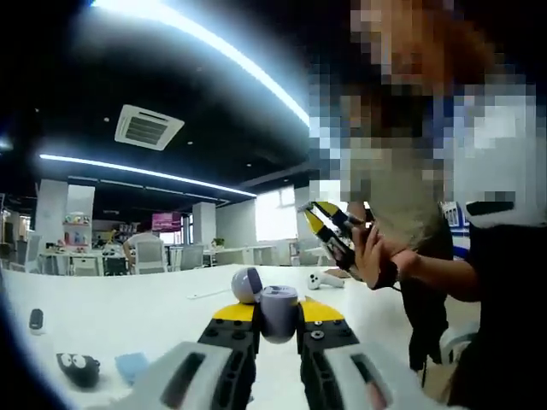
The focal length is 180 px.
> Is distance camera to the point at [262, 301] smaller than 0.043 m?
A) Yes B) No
B)
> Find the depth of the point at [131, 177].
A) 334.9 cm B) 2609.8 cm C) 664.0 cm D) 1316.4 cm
A)
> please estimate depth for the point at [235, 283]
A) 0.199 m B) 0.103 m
B)
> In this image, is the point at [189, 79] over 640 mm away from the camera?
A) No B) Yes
B)
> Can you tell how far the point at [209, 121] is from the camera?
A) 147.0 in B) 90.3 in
B)
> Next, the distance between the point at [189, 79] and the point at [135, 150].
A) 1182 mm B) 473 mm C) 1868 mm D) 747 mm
C)
